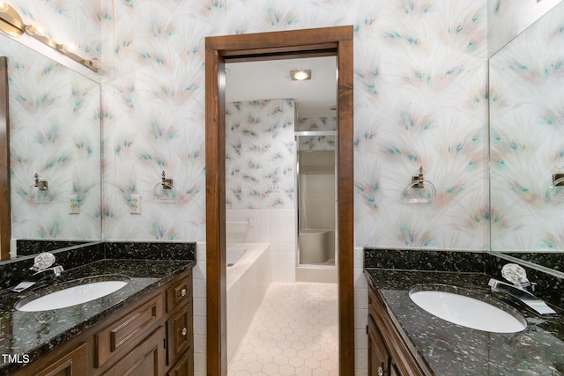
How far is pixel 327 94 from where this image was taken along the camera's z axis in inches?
132

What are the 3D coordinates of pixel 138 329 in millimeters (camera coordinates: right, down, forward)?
(-596, 590, 1090)

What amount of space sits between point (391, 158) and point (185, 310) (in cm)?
141

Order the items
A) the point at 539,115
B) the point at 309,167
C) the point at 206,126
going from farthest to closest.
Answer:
the point at 309,167
the point at 206,126
the point at 539,115

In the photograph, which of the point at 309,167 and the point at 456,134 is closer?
the point at 456,134

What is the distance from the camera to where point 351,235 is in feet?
4.62

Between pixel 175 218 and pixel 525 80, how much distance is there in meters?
1.86

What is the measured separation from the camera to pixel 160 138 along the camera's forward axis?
5.20 ft

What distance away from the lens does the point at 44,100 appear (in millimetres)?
1305

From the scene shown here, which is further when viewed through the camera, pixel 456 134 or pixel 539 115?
pixel 456 134

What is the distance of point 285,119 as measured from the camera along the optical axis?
356 cm

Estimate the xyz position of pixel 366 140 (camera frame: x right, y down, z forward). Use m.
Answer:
(0.46, -0.26, 1.42)

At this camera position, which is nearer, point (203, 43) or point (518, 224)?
point (518, 224)

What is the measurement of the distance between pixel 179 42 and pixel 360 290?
69.5 inches

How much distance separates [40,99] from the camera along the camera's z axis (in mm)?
1287

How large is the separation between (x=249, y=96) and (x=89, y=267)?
269cm

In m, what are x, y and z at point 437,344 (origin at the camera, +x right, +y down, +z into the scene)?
(0.41, 0.41, 0.68)

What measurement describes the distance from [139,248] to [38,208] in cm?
53

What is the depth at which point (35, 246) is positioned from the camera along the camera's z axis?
48.9 inches

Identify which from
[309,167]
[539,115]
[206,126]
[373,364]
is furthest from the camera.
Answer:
[309,167]

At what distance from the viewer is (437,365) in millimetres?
594

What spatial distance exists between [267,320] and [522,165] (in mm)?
2304

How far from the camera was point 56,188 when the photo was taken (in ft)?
4.53
